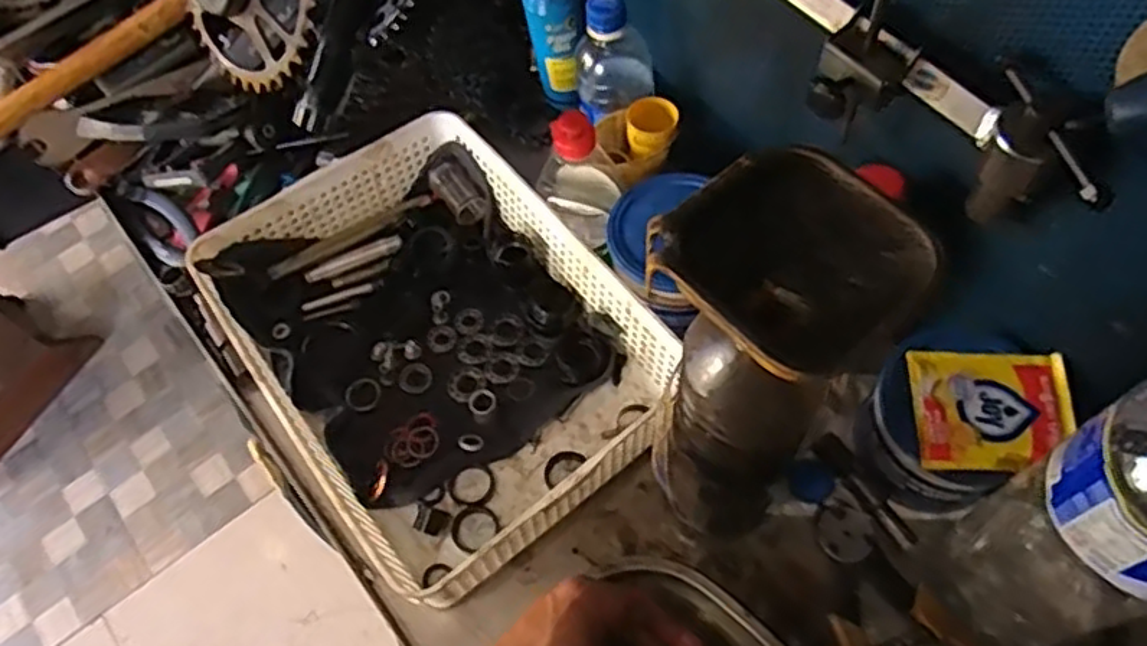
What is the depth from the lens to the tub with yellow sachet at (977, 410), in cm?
55.7
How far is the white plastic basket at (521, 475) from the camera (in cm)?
62.3
